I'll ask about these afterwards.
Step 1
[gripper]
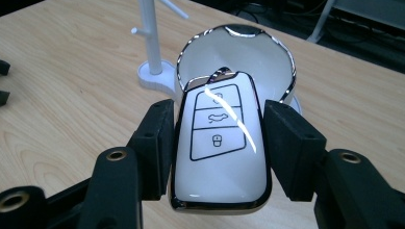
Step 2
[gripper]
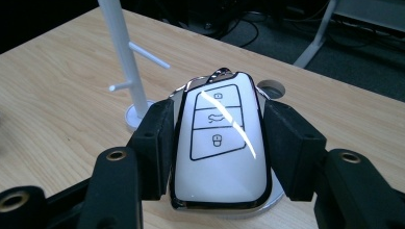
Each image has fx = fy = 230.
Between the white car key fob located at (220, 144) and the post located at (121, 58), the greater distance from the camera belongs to the post.
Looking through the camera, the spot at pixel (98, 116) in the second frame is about 14.6 inches away.
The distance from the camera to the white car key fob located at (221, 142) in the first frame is 3.7 inches.
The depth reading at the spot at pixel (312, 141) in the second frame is 2.8 inches.
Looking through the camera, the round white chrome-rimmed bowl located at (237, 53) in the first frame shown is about 11.6 inches away.
